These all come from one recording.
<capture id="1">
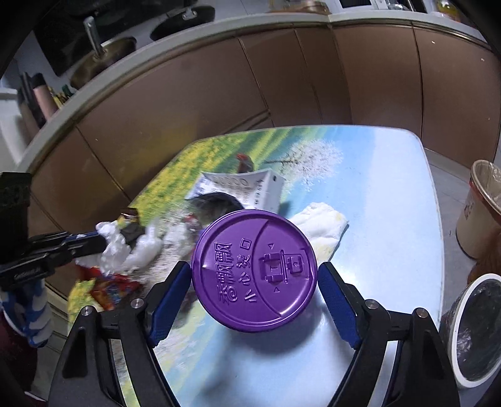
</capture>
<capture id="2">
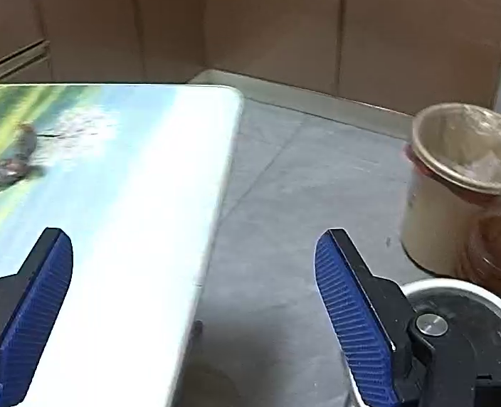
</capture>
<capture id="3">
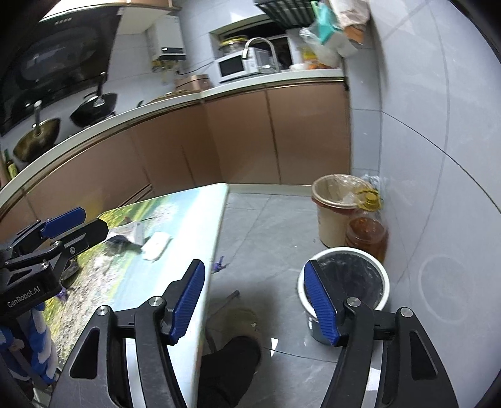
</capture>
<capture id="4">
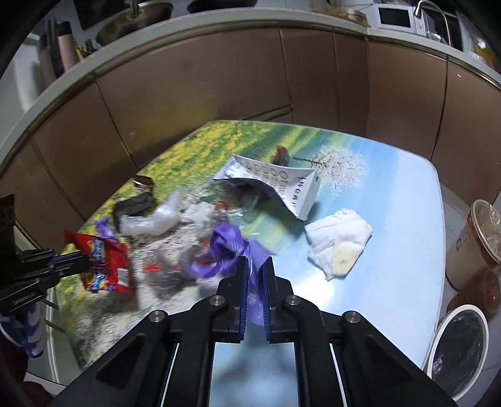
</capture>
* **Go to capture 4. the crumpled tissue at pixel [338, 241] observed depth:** 17.6 centimetres.
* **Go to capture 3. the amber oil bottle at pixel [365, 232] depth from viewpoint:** 59.4 centimetres.
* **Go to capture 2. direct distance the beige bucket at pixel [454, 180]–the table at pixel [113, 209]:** 56.2 centimetres.
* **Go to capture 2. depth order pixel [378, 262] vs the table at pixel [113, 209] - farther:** Pixel [378, 262].
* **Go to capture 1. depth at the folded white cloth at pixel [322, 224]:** 17.2 centimetres.
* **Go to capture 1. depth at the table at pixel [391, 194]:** 17.5 centimetres.
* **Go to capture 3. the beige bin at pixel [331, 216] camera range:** 73.6 centimetres.
